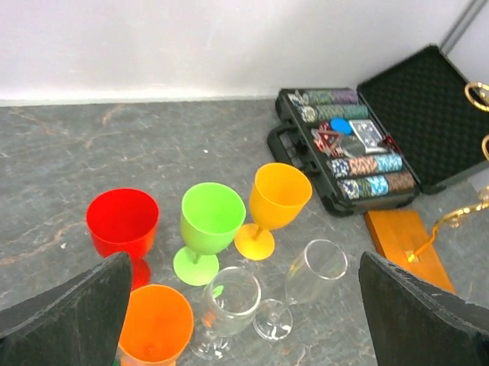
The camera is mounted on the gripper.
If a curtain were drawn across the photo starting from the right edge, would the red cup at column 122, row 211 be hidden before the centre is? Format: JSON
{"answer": "no"}
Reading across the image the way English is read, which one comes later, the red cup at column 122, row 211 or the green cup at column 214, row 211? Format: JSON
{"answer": "the green cup"}
